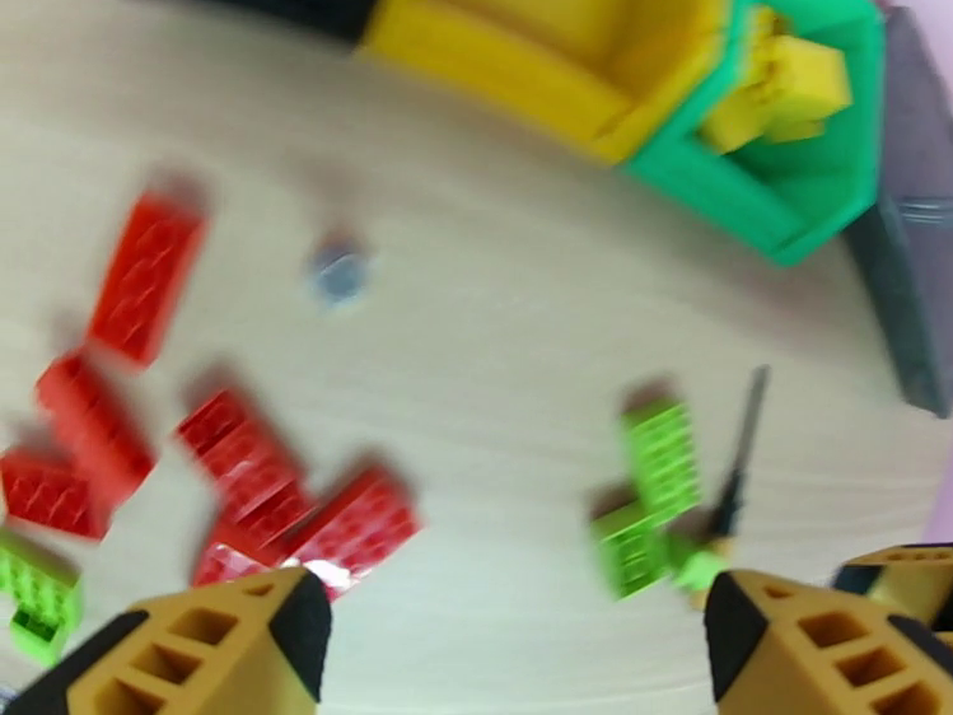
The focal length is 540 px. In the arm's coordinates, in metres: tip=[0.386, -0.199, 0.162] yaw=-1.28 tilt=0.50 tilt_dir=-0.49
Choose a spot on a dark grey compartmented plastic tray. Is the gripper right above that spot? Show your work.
Dark grey compartmented plastic tray: at (924, 251)
Going straight down, the gripper lands at: (390, 407)
Gap right in the picture ≈ 0.339 m
Gap up in the picture ≈ 0.085 m
Picture right, in the arm's axes = (cos(yaw), sin(yaw)) = (cos(-1.28), sin(-1.28)) = (0.287, -0.958)
Picture up, in the arm's axes = (-sin(yaw), cos(yaw)) = (0.958, 0.287)
Move = gap right × picture right + gap up × picture up = 0.339 × (0.287, -0.958) + 0.085 × (0.958, 0.287) = (0.179, -0.300) m
Target = tip + move = (0.386, -0.199) + (0.179, -0.300) = (0.565, -0.499) m
Distance to move = √(0.179² + (-0.300)²) = 0.349 m
Lined up (within 0.02 m)? 0.349 ≥ 0.02, so no
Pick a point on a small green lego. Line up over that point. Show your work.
Small green lego: at (630, 547)
Going straight down, the gripper lands at: (390, 407)
Gap right in the picture ≈ 0.118 m
Gap up in the picture ≈ -0.086 m
Picture right, in the arm's axes = (cos(yaw), sin(yaw)) = (cos(-1.28), sin(-1.28)) = (0.287, -0.958)
Picture up, in the arm's axes = (-sin(yaw), cos(yaw)) = (0.958, 0.287)
Move = gap right × picture right + gap up × picture up = 0.118 × (0.287, -0.958) + (-0.086) × (0.958, 0.287) = (-0.049, -0.138) m
Target = tip + move = (0.386, -0.199) + (-0.049, -0.138) = (0.337, -0.337) m
Distance to move = √((-0.049)² + (-0.138)²) = 0.146 m
Lined up before moving (within 0.02 m)? 0.146 ≥ 0.02, so no
